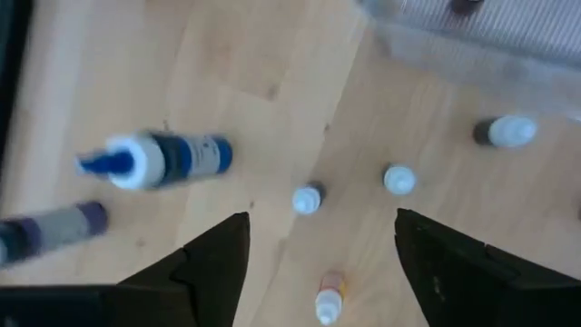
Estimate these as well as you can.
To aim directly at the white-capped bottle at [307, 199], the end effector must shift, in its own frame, down.
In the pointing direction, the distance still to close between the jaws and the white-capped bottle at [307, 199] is 3.3 in.
